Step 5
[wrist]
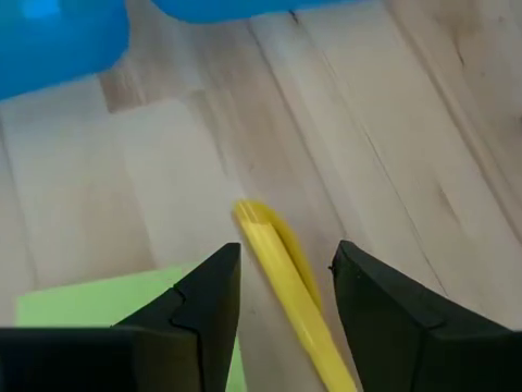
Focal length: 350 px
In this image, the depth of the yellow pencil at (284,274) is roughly 14 centimeters.
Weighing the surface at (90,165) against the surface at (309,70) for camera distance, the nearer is the surface at (90,165).
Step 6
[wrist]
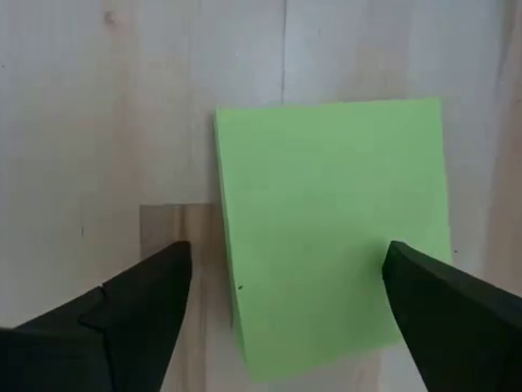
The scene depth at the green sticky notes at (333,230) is 11 centimeters.
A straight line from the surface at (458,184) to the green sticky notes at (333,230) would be 6 centimeters long.
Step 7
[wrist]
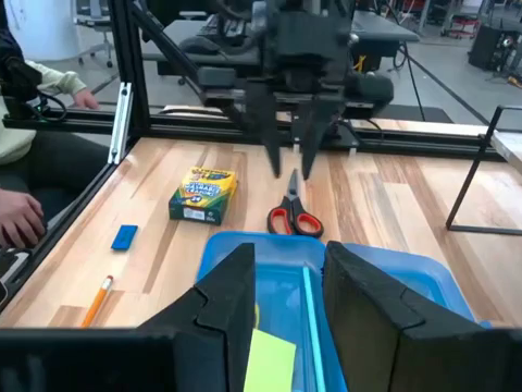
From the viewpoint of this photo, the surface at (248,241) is 41 centimeters away.
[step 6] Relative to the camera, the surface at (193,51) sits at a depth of 10 centimeters.
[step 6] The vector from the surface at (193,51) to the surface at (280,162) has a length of 4 centimeters.
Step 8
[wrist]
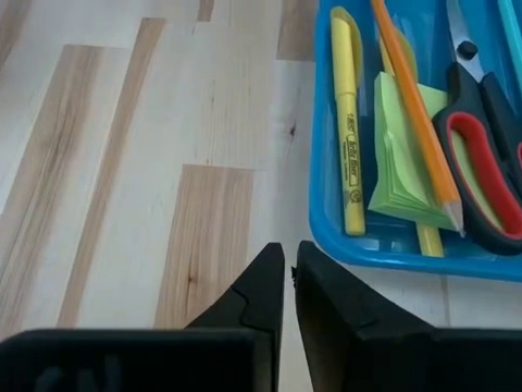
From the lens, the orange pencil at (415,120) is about 16 centimeters away.
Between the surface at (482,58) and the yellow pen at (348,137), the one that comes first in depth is the yellow pen at (348,137).
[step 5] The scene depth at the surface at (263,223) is 15 centimeters.
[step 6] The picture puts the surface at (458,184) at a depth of 13 centimeters.
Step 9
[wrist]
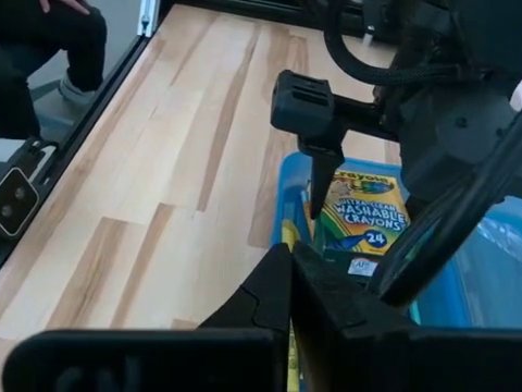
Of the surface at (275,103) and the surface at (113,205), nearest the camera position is the surface at (275,103).
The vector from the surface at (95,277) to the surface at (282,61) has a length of 37 centimeters.
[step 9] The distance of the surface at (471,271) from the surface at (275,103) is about 25 centimeters.
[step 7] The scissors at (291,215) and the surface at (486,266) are 26 centimeters apart.
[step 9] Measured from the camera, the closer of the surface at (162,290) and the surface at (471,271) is the surface at (162,290).
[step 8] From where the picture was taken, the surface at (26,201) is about 18 centimeters away.
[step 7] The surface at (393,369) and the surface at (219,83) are 30 centimeters apart.
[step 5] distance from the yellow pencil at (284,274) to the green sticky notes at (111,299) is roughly 7 centimeters
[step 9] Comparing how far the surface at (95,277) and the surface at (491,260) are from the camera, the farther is the surface at (491,260).
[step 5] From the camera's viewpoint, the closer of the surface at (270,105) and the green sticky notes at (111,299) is the green sticky notes at (111,299).
